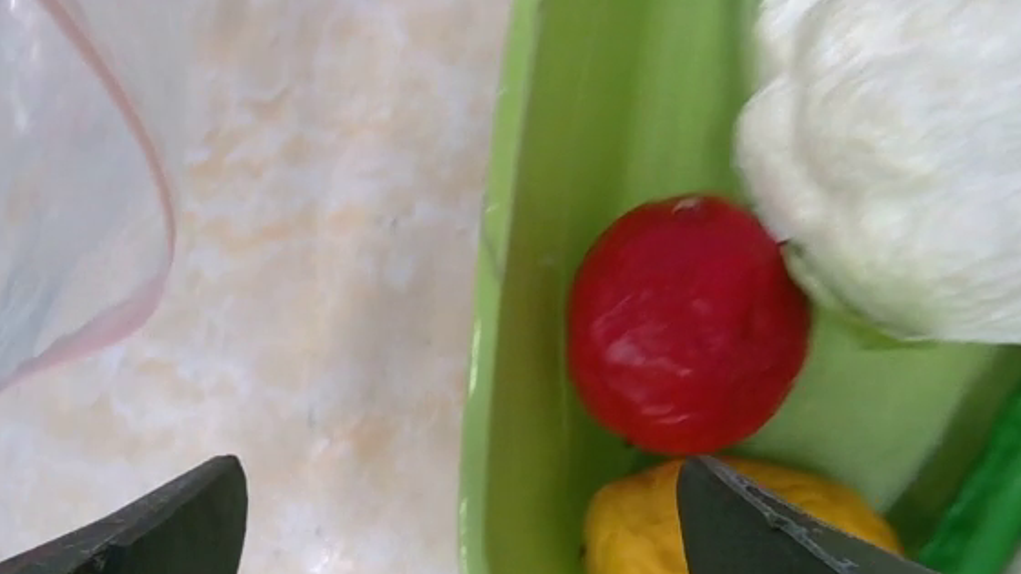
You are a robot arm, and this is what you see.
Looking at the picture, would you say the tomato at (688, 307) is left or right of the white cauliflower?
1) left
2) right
1) left
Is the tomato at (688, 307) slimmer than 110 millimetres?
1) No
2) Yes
2) Yes
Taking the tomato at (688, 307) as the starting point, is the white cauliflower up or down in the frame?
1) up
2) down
1) up
